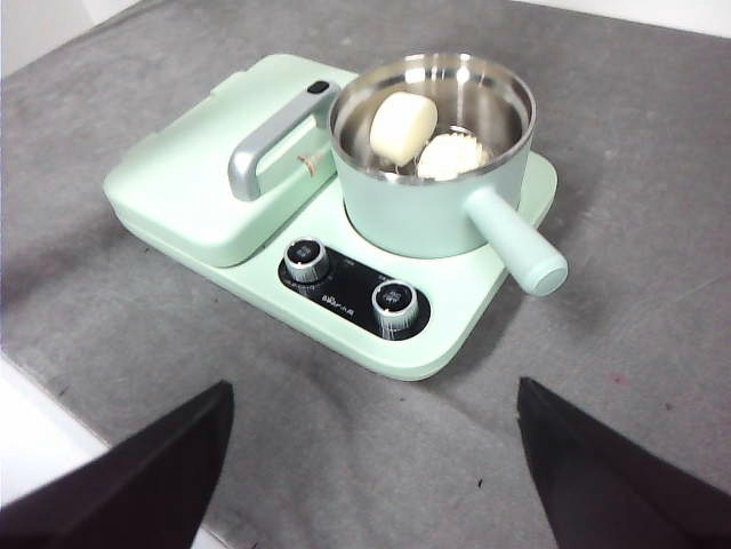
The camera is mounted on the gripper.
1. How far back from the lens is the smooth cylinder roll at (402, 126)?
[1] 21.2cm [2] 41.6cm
2
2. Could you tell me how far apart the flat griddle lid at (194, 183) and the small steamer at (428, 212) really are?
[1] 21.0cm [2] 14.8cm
1
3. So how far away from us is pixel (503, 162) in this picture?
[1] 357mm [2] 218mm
1
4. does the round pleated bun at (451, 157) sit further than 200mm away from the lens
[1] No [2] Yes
2
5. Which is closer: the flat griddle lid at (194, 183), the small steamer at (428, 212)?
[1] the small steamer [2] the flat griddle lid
1
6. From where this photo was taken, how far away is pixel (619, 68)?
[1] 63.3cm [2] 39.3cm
1
